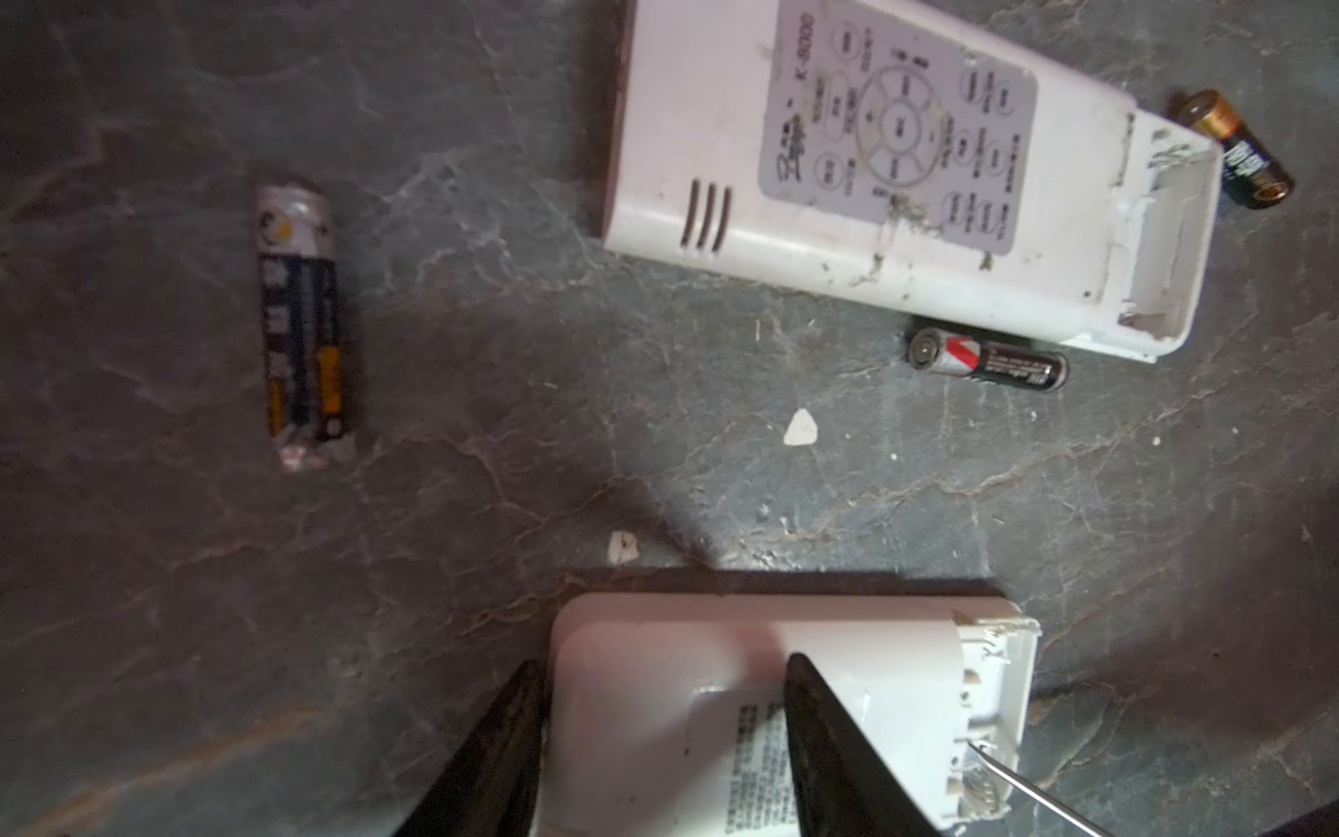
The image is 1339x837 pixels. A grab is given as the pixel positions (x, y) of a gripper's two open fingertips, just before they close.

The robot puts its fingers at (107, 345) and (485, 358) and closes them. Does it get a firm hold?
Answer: Yes

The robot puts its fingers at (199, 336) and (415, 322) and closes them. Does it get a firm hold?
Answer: Yes

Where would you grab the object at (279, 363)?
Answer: [[195, 338], [418, 327]]

